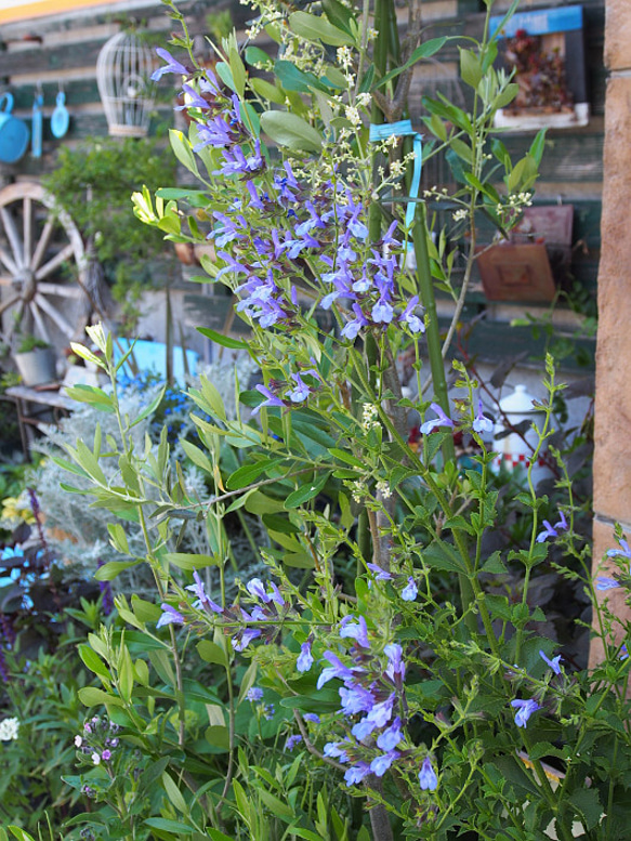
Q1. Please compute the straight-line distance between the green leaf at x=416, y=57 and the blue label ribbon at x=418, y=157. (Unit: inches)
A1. roughly 3.8 in

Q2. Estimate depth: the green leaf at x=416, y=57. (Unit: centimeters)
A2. roughly 125.7 cm

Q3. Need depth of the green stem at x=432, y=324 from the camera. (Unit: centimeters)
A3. roughly 130.9 cm

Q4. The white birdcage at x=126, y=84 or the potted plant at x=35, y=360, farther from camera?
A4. the potted plant

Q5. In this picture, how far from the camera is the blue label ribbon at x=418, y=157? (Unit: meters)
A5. roughly 1.304 m

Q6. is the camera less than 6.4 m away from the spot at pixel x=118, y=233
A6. yep

